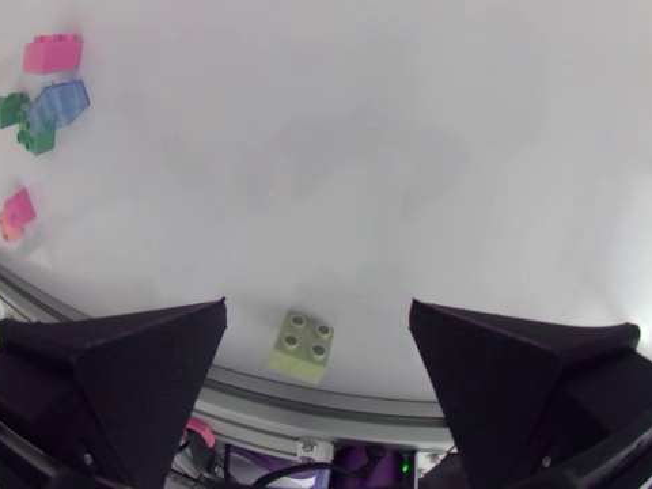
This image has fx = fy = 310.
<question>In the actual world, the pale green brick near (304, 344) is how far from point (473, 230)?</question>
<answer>10.8 cm</answer>
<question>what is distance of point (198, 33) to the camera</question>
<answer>11.0 cm</answer>
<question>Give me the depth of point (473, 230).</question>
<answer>14.0 cm</answer>
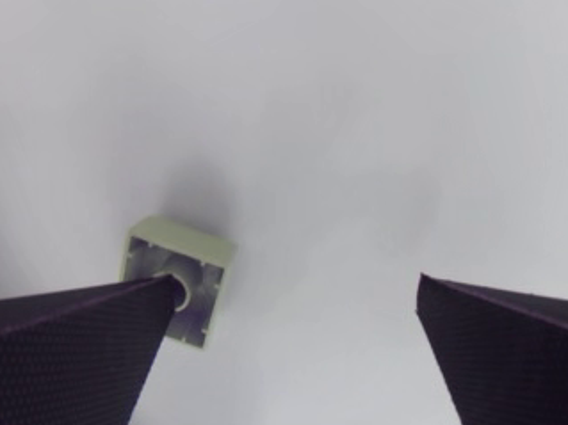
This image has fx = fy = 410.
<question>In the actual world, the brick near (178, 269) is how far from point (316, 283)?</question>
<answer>4.8 cm</answer>
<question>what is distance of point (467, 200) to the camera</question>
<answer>12.9 cm</answer>
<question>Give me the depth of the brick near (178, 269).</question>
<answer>11.4 cm</answer>
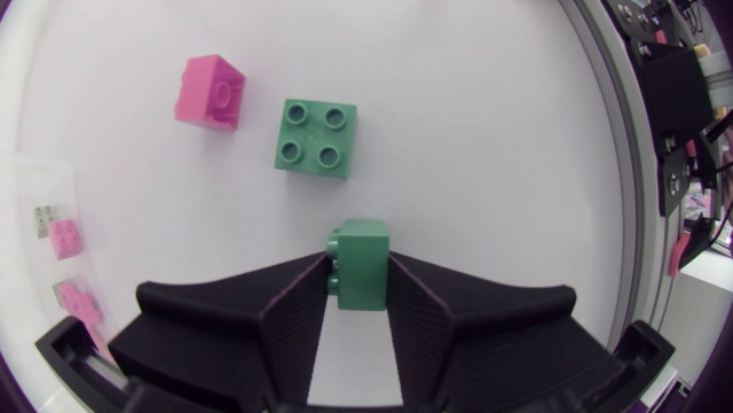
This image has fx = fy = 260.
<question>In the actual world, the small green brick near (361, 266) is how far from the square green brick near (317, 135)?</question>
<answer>5.5 cm</answer>
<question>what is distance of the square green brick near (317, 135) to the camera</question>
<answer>10.5 cm</answer>
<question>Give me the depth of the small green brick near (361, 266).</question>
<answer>9.6 cm</answer>
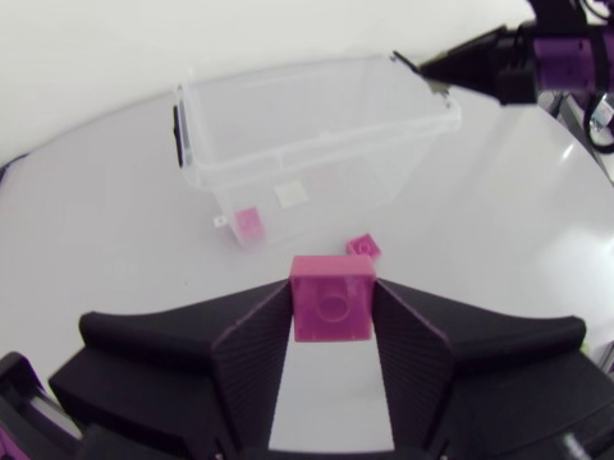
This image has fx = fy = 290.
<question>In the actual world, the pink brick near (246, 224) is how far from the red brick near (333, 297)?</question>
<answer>21.9 cm</answer>
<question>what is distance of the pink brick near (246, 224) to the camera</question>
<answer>30.6 cm</answer>
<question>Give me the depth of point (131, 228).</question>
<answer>36.6 cm</answer>
